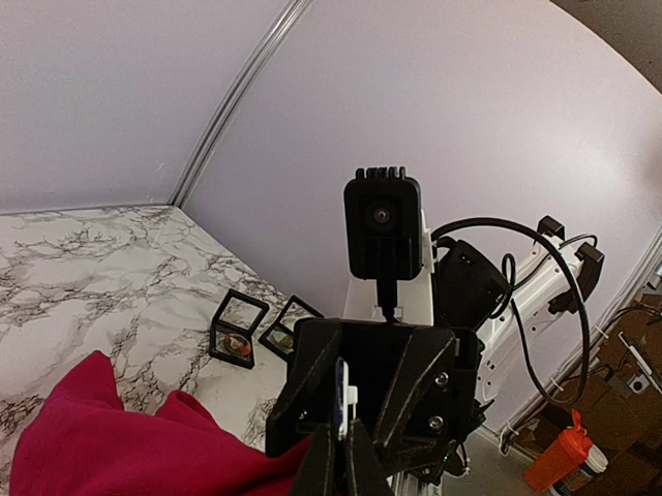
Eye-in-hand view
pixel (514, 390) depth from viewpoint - 0.710 metres
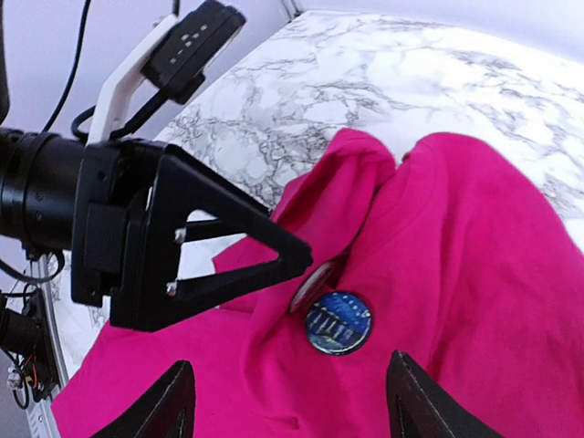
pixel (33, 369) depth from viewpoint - 0.305 metres
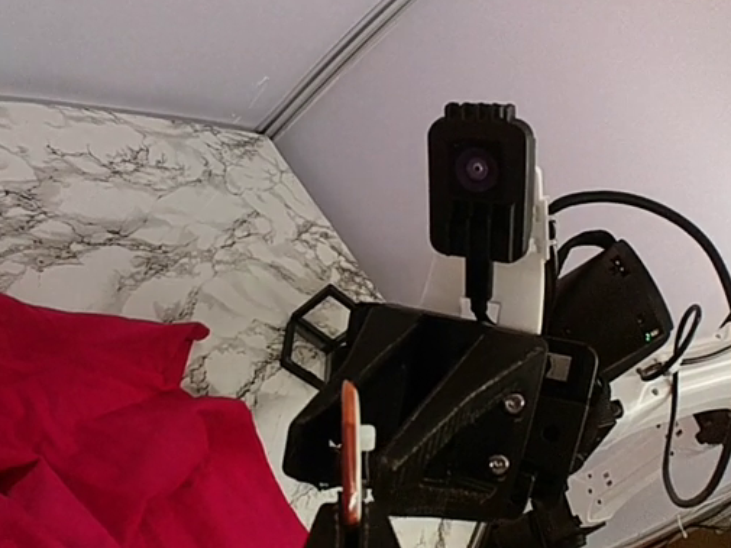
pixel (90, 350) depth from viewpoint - 0.329 metres
